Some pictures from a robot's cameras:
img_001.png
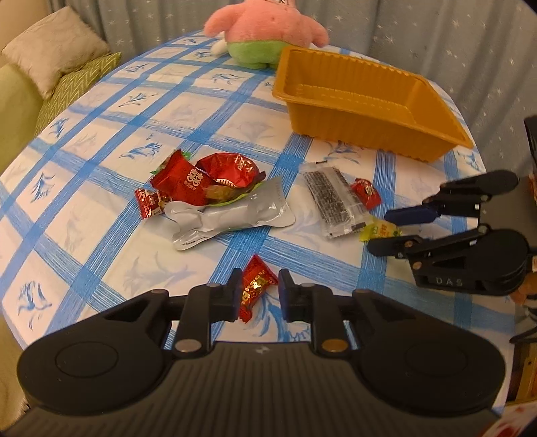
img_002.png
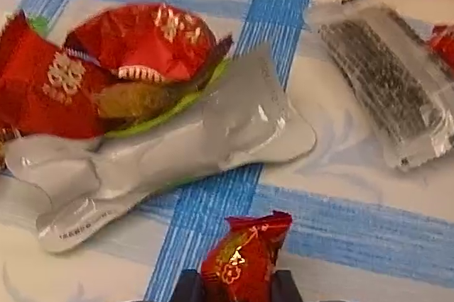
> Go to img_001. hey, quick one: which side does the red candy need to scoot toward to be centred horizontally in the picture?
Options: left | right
left
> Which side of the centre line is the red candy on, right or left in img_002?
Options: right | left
left
